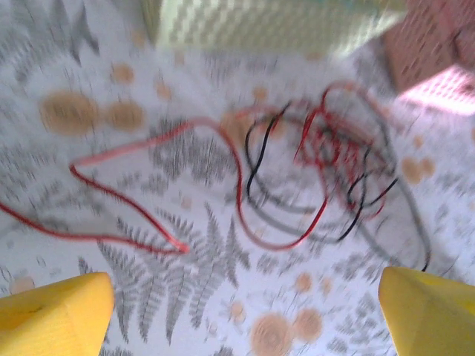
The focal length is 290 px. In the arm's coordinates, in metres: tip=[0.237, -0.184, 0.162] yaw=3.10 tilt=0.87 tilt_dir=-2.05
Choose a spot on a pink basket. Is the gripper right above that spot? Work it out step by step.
Pink basket: pixel (431, 46)
Where the gripper would land: (158, 277)
Offset right in the picture ~ 0.315 m
Offset up in the picture ~ 0.277 m
Picture right, in the arm's axes = (cos(yaw), sin(yaw)) = (cos(3.10), sin(3.10)) = (-0.999, 0.042)
Picture up, in the arm's axes = (-sin(yaw), cos(yaw)) = (-0.042, -0.999)
Move = offset right * picture right + offset up * picture up = 0.315 * (-0.999, 0.042) + 0.277 * (-0.042, -0.999) = (-0.326, -0.263) m
Goal = tip + move = (0.237, -0.184) + (-0.326, -0.263) = (-0.089, -0.447) m
Distance to move = sqrt((-0.326)**2 + (-0.263)**2) = 0.419 m
Lined up (within 0.02 m)? 0.419 >= 0.02, so no
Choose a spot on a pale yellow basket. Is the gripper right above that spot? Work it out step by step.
Pale yellow basket: pixel (307, 26)
Where the gripper would land: (158, 277)
Offset right in the picture ~ 0.122 m
Offset up in the picture ~ 0.241 m
Picture right, in the arm's axes = (cos(yaw), sin(yaw)) = (cos(3.10), sin(3.10)) = (-0.999, 0.042)
Picture up, in the arm's axes = (-sin(yaw), cos(yaw)) = (-0.042, -0.999)
Move = offset right * picture right + offset up * picture up = 0.122 * (-0.999, 0.042) + 0.241 * (-0.042, -0.999) = (-0.132, -0.236) m
Goal = tip + move = (0.237, -0.184) + (-0.132, -0.236) = (0.105, -0.420) m
Distance to move = sqrt((-0.132)**2 + (-0.236)**2) = 0.270 m
Lined up (within 0.02 m)? 0.270 >= 0.02, so no
